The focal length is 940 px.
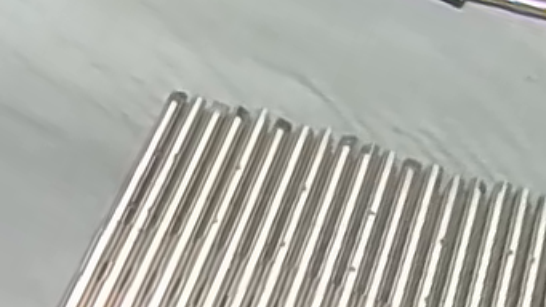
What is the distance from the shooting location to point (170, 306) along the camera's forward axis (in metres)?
0.37

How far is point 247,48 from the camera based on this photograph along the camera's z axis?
0.45 m

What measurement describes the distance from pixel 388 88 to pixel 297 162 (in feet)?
0.20

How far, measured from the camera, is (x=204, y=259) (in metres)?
0.38

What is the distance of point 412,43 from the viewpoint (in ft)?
1.50

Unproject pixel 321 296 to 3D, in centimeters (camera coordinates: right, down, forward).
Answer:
(1.9, 5.8, 37.9)

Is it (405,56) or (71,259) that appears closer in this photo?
(71,259)

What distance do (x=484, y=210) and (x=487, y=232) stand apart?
1.1 cm

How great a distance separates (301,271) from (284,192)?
3.7 centimetres

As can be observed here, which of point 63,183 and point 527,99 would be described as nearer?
point 63,183

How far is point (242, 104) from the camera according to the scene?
43.0 centimetres

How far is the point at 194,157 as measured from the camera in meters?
0.41

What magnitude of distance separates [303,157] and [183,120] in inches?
2.22

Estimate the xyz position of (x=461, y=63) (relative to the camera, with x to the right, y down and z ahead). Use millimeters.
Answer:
(91, -43, 454)

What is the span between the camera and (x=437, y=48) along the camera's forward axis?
45.8cm

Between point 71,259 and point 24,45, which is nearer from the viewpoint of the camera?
point 71,259

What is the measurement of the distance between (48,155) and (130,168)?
0.04 metres

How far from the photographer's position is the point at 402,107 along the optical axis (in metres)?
0.44

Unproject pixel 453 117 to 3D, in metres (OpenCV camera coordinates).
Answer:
(0.084, -0.017, 0.436)

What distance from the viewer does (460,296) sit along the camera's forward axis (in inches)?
15.07

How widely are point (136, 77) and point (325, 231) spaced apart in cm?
11.6
